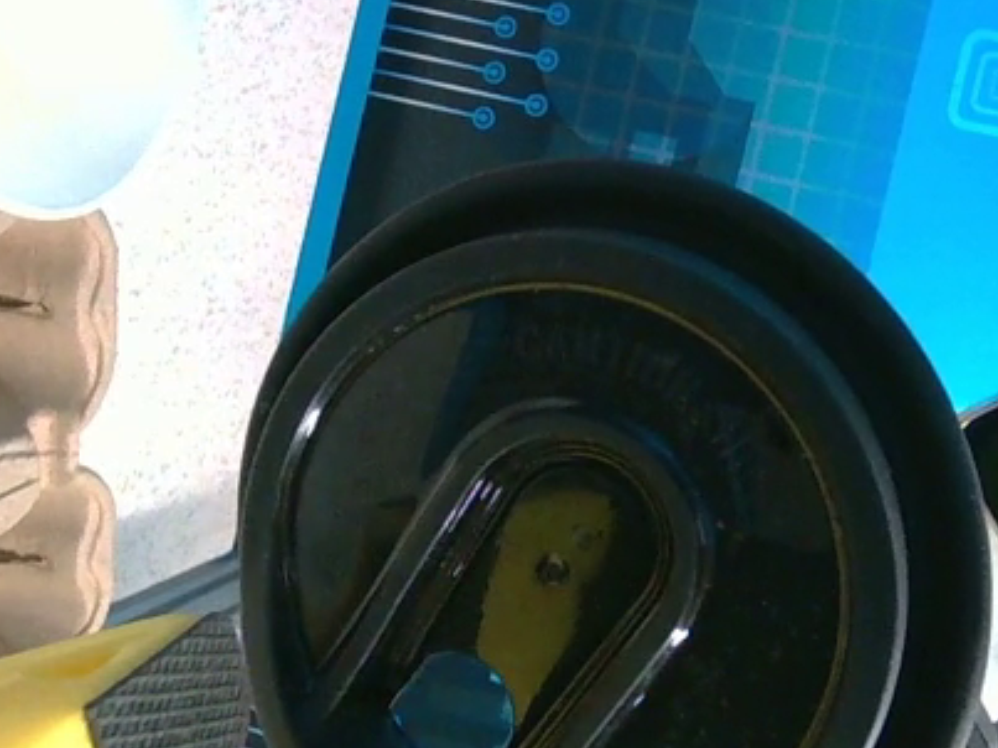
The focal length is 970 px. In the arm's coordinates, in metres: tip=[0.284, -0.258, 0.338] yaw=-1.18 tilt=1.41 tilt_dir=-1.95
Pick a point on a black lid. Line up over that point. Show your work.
Black lid: pixel (610, 561)
Spot straight below the gripper: (646, 664)
Error right in the image ~ 0.009 m, ignoring height (the point only appears left of the landing spot because of the viewpoint)
Error up in the image ~ -0.002 m
Image right, in the arm's axes = (cos(yaw), sin(yaw)) = (cos(-1.18), sin(-1.18)) = (0.381, -0.925)
Image up, in the arm's axes = (-sin(yaw), cos(yaw)) = (0.925, 0.381)
Move = error right * image right + error up * image up = 0.009 * (0.381, -0.925) + (-0.002) * (0.925, 0.381) = (0.002, -0.009) m
Target = tip + move = (0.284, -0.258) + (0.002, -0.009) = (0.286, -0.267) m
Distance to move = sqrt(0.002**2 + (-0.009)**2) = 0.009 m
Lined up to begin with (within 0.02 m)? 0.009 < 0.02, so yes
